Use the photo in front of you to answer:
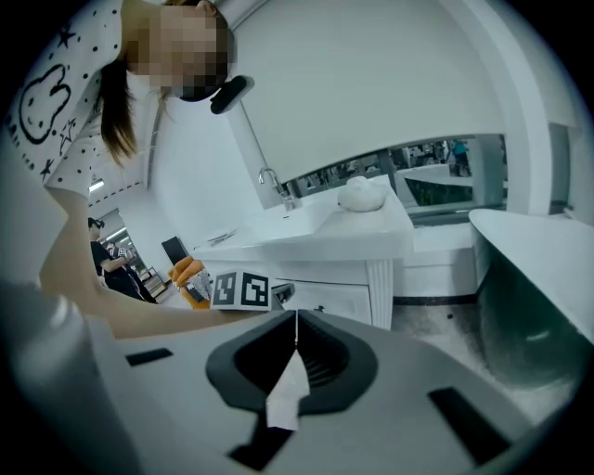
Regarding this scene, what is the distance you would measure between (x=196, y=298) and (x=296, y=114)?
1519mm

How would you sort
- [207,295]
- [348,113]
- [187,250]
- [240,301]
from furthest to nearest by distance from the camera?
[187,250]
[207,295]
[348,113]
[240,301]

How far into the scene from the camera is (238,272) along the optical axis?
201 mm

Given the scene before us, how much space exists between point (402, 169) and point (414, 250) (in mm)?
1049

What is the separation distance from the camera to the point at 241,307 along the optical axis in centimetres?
18.0

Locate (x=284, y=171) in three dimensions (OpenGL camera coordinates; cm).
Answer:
(-9.0, 48.0, -93.2)

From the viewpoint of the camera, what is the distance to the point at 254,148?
35.92 inches

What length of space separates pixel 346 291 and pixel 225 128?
120.3 centimetres

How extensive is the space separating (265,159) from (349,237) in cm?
100.4

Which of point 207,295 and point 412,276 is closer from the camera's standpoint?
point 412,276

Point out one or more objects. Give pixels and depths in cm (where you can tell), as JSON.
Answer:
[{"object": "faucet", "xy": [287, 198], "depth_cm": 74.2}, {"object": "sink counter", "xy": [316, 231]}]

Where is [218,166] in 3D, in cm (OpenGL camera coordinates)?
(-64.2, 59.0, -97.9)

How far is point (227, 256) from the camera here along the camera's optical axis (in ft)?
1.48

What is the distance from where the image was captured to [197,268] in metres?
1.46

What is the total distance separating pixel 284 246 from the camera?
28.9 centimetres

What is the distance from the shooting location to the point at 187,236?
2200 millimetres

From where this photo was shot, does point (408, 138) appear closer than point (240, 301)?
No

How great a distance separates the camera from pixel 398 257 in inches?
7.04
